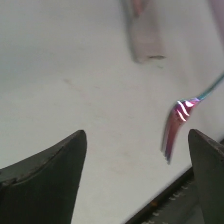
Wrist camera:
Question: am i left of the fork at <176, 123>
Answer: yes

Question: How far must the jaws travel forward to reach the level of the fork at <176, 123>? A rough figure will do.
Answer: 4 centimeters.

